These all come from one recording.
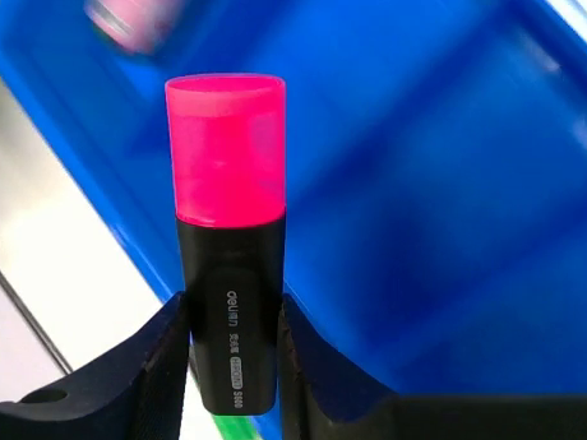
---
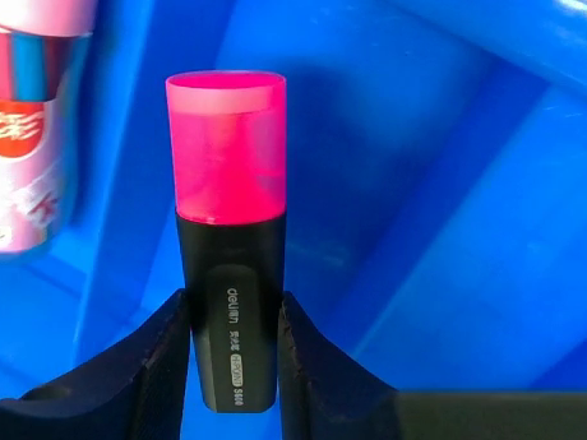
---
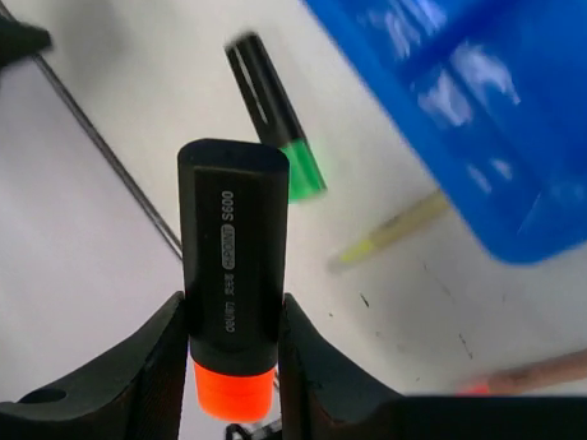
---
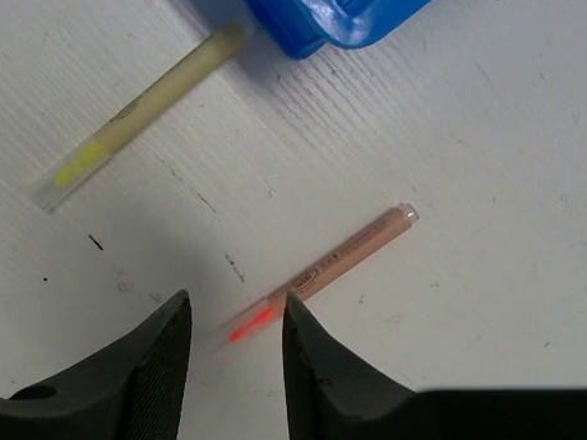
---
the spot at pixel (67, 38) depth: 20 cm
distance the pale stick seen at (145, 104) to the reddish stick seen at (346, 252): 11 cm
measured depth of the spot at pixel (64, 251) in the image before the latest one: 50 cm
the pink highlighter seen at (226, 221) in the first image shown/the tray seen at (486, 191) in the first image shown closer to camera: the pink highlighter
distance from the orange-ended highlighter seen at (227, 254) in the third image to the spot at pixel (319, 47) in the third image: 21 cm
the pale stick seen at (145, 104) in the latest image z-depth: 21 cm
